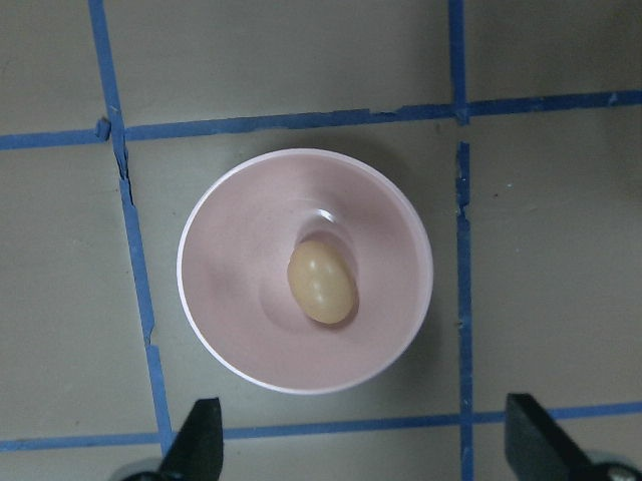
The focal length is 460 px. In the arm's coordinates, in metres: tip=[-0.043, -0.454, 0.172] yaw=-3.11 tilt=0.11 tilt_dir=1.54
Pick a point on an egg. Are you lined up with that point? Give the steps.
Egg: at (319, 276)
Where the gripper would land: (343, 280)
Error right in the image ≈ -0.017 m
Error up in the image ≈ 0.004 m
Image right, in the arm's axes = (cos(yaw), sin(yaw)) = (cos(-3.11), sin(-3.11)) = (-1.000, -0.032)
Image up, in the arm's axes = (-sin(yaw), cos(yaw)) = (0.032, -1.000)
Move = error right × image right + error up × image up = -0.017 × (-1.000, -0.032) + 0.004 × (0.032, -1.000) = (0.017, -0.003) m
New position = tip + move = (-0.043, -0.454) + (0.017, -0.003) = (-0.026, -0.457) m
Distance to move = √(0.017² + (-0.003)²) = 0.017 m
Lined up (within 0.02 m)? 0.017 < 0.02, so yes
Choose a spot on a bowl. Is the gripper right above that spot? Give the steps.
Bowl: at (286, 197)
Where the gripper would land: (343, 280)
Error right in the image ≈ -0.039 m
Error up in the image ≈ 0.052 m
Image right, in the arm's axes = (cos(yaw), sin(yaw)) = (cos(-3.11), sin(-3.11)) = (-1.000, -0.032)
Image up, in the arm's axes = (-sin(yaw), cos(yaw)) = (0.032, -1.000)
Move = error right × image right + error up × image up = -0.039 × (-1.000, -0.032) + 0.052 × (0.032, -1.000) = (0.041, -0.051) m
New position = tip + move = (-0.043, -0.454) + (0.041, -0.051) = (-0.002, -0.505) m
Distance to move = √(0.041² + (-0.051)²) = 0.065 m
Lined up (within 0.02 m)? 0.065 ≥ 0.02, so no
